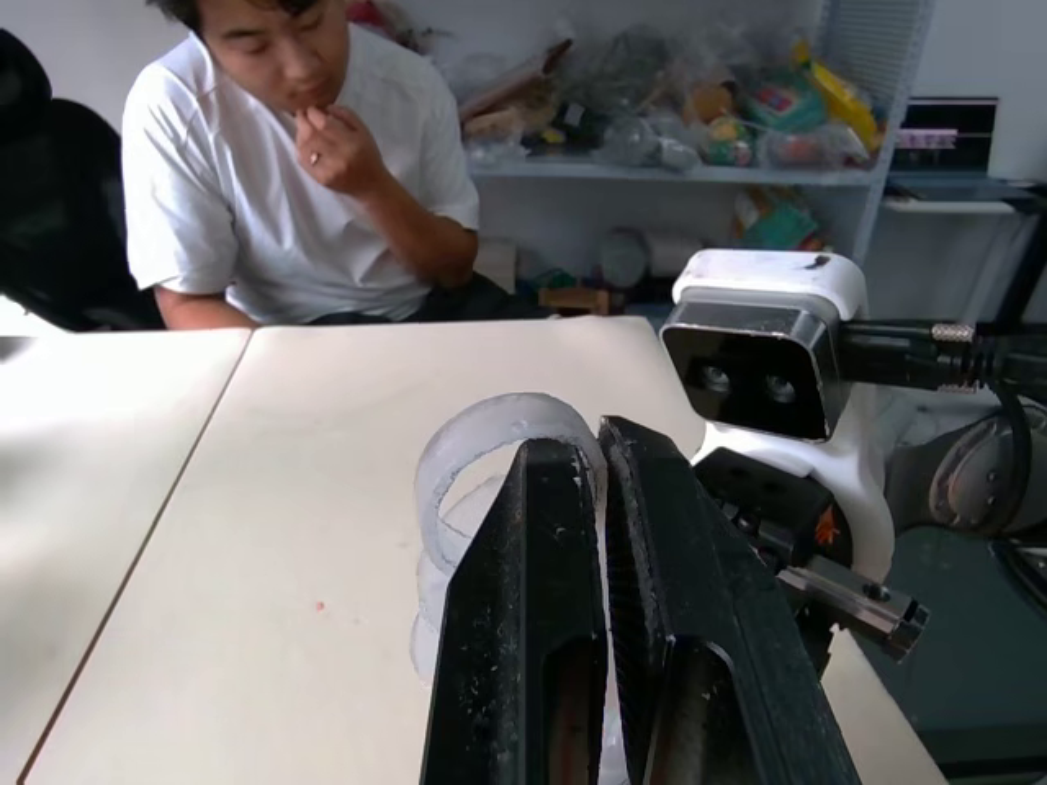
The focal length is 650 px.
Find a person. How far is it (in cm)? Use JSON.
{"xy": [296, 164], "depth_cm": 79.9}
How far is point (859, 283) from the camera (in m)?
0.141
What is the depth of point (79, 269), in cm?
85.7
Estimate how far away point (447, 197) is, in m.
0.893
